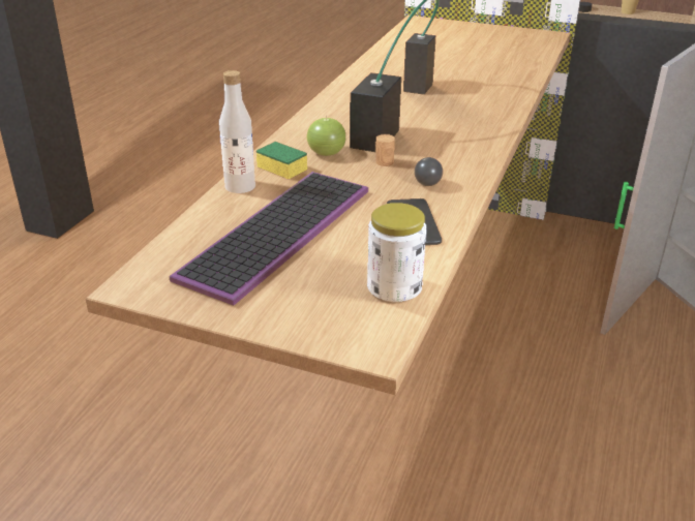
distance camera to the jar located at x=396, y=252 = 117 cm
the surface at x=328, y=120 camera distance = 164 cm
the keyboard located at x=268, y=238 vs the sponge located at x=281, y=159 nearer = the keyboard
